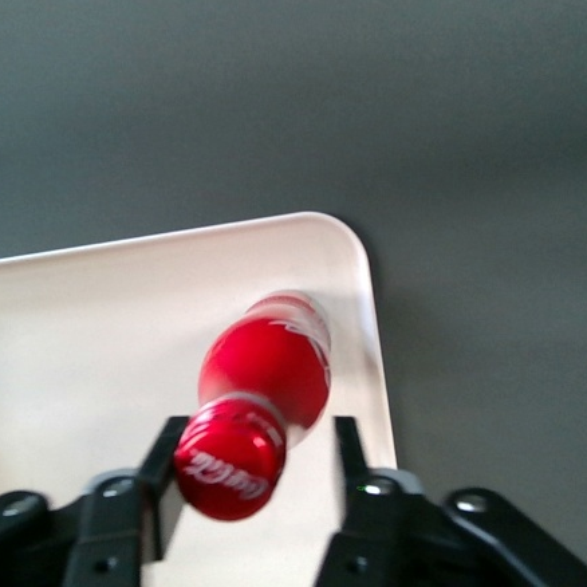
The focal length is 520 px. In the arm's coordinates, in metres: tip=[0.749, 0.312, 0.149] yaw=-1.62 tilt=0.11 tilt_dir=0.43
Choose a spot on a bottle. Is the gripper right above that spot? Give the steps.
Bottle: at (263, 373)
Spot straight below the gripper: (255, 443)
Gap right in the picture ≈ 0.002 m
Gap up in the picture ≈ 0.018 m
Picture right, in the arm's axes = (cos(yaw), sin(yaw)) = (cos(-1.62), sin(-1.62)) = (-0.049, -0.999)
Picture up, in the arm's axes = (-sin(yaw), cos(yaw)) = (0.999, -0.049)
Move = gap right · picture right + gap up · picture up = 0.002 · (-0.049, -0.999) + 0.018 · (0.999, -0.049) = (0.018, -0.003) m
Target = tip + move = (0.749, 0.312) + (0.018, -0.003) = (0.767, 0.309) m
Length of the move = √(0.018² + (-0.003)²) = 0.018 m
Lined up (within 0.02 m)? 0.018 < 0.02, so yes
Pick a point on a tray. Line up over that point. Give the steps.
Tray: at (54, 346)
Spot straight below the gripper: (255, 443)
Gap right in the picture ≈ -0.143 m
Gap up in the picture ≈ 0.001 m
Picture right, in the arm's axes = (cos(yaw), sin(yaw)) = (cos(-1.62), sin(-1.62)) = (-0.049, -0.999)
Picture up, in the arm's axes = (-sin(yaw), cos(yaw)) = (0.999, -0.049)
Move = gap right · picture right + gap up · picture up = -0.143 · (-0.049, -0.999) + 0.001 · (0.999, -0.049) = (0.008, 0.143) m
Target = tip + move = (0.749, 0.312) + (0.008, 0.143) = (0.757, 0.455) m
Length of the move = √(0.008² + 0.143²) = 0.143 m
Already lined up (within 0.02 m)? 0.143 ≥ 0.02, so no
